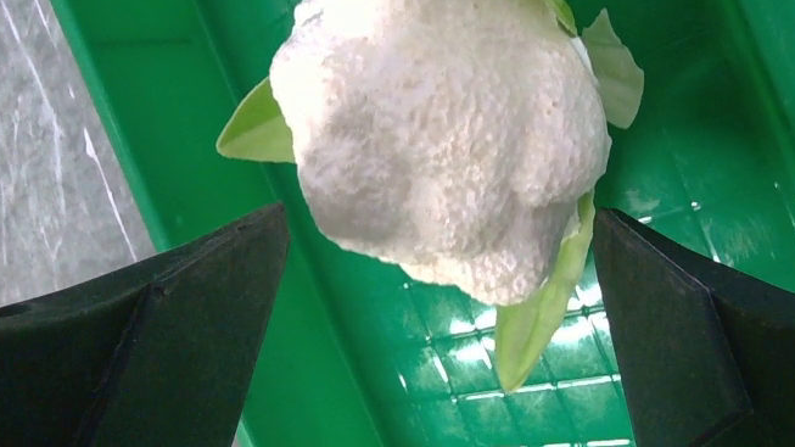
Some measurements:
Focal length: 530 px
Q: Is the cauliflower located at (447, 94) on the gripper's line, within 2.4 centimeters? (yes/no)
A: No
